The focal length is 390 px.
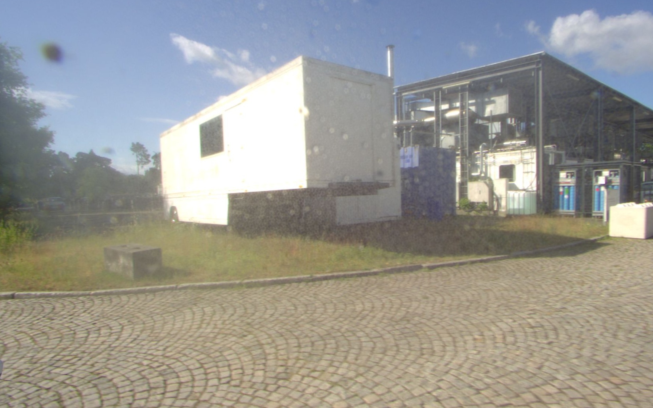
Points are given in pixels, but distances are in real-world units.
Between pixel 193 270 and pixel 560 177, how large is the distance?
16.0 meters

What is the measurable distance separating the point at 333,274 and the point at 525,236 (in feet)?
18.7

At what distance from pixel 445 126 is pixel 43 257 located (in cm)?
1890

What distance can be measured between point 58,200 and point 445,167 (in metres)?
40.0

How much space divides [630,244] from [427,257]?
18.2 feet

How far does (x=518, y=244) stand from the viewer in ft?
28.8

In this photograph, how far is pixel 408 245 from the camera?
8.29 metres

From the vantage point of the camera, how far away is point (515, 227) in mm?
10629

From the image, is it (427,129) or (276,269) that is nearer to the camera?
(276,269)

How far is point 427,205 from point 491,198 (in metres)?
5.72

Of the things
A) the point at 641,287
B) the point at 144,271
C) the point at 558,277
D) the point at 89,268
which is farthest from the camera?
the point at 89,268

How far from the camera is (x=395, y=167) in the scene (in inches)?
353

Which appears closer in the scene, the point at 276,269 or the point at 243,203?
the point at 276,269

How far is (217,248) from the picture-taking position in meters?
8.81

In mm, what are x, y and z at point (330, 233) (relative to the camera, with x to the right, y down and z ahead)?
(110, 778, 10577)

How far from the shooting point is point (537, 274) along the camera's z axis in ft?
20.6

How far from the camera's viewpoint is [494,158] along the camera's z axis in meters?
18.8

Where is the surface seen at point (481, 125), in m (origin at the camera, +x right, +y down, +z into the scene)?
(8.60, -4.21, 21.24)

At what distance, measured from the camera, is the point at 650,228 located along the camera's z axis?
32.1 feet

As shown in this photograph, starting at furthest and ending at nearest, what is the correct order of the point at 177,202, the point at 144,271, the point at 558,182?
the point at 558,182 > the point at 177,202 > the point at 144,271

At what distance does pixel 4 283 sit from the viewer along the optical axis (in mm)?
6604

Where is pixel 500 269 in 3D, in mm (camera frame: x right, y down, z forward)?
(3067, 1114, 6687)

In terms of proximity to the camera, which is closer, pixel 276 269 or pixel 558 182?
pixel 276 269
